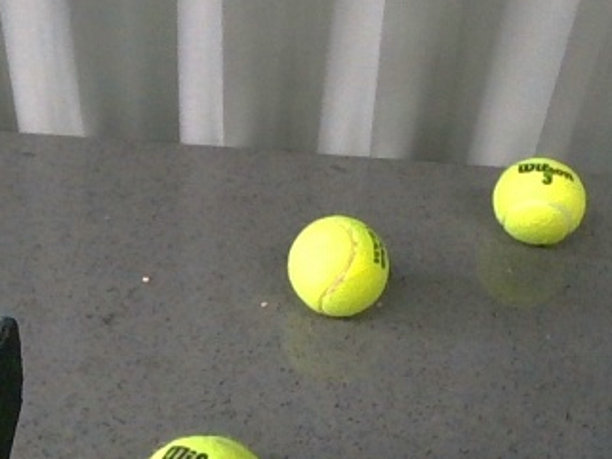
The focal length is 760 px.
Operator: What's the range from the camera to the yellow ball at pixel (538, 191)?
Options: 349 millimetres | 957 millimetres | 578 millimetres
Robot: 578 millimetres
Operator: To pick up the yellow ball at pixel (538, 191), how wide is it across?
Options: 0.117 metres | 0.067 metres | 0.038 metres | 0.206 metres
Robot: 0.067 metres
